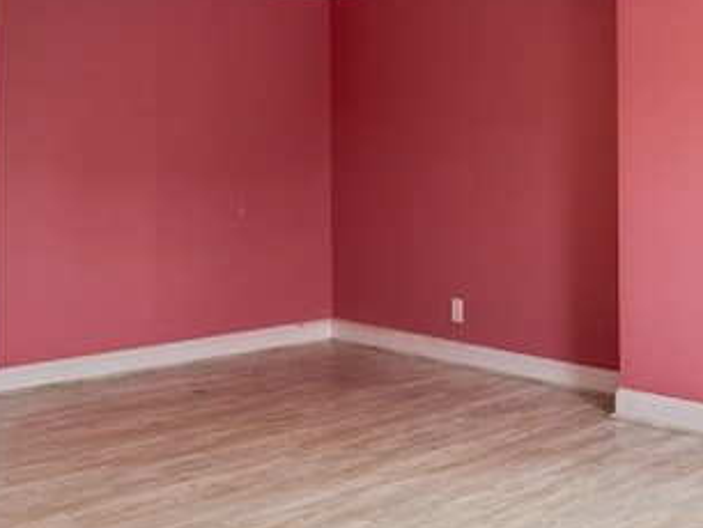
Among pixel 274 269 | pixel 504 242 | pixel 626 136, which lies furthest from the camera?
pixel 274 269

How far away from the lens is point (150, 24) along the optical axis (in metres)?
5.96

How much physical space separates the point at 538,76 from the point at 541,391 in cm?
172

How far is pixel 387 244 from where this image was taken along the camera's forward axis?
21.1 feet

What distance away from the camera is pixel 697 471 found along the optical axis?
3.76 meters

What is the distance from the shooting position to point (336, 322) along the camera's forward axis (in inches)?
272

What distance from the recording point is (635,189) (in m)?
4.43

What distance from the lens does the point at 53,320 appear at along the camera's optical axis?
19.0 feet

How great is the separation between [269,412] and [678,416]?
6.52 ft

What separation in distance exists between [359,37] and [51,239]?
2.31 meters

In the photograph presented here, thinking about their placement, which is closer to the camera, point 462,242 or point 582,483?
point 582,483

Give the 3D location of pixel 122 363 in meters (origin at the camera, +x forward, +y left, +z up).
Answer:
(6.03, 1.32, -0.57)

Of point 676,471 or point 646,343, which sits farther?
point 646,343

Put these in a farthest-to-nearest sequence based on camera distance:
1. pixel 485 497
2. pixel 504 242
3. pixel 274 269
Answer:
pixel 274 269 > pixel 504 242 > pixel 485 497

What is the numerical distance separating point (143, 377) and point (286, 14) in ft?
8.20

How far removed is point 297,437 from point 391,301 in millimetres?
2034

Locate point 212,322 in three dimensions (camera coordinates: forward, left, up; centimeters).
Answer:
(638, 86, -36)

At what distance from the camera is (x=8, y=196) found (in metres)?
5.59

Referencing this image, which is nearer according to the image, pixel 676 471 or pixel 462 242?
pixel 676 471

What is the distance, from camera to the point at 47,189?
572 cm

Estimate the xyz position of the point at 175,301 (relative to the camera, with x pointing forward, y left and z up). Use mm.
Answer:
(6225, 1059, -220)

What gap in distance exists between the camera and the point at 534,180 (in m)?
5.37

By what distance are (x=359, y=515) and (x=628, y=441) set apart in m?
1.35
